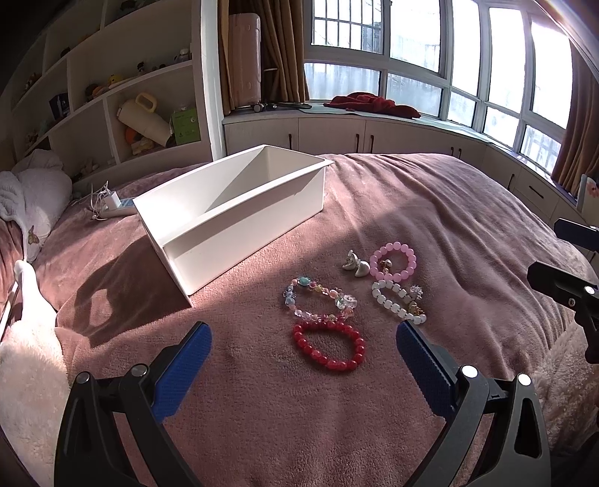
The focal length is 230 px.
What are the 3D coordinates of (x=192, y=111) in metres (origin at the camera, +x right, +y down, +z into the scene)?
(-0.354, -0.477, 0.574)

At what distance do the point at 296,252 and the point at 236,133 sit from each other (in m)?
0.904

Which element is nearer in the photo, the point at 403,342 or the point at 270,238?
the point at 403,342

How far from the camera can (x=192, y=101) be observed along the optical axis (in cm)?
59.4

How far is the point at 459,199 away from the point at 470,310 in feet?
1.082

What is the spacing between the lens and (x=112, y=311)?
0.253 m

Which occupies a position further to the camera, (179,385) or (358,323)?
(358,323)

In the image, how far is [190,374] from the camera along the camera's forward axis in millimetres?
82

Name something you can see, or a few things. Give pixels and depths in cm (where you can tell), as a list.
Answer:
- red bracelet (328, 347)
- multicoloured charm bracelet (318, 300)
- pink bracelet (393, 262)
- small silver charm (356, 264): 31.2 cm
- bed (468, 232): 34.1 cm
- white bracelet (398, 304)

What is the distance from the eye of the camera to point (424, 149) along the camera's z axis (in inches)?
44.73

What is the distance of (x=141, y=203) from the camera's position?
0.981ft

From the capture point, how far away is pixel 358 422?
0.154 m

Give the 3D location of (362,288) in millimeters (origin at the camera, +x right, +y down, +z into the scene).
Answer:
(77, 38, 284)

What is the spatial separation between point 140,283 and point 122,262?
0.089 m

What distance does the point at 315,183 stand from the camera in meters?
0.367

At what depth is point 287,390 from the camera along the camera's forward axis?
0.184 m

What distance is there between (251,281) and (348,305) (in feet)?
0.417

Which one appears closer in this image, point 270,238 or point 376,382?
point 376,382
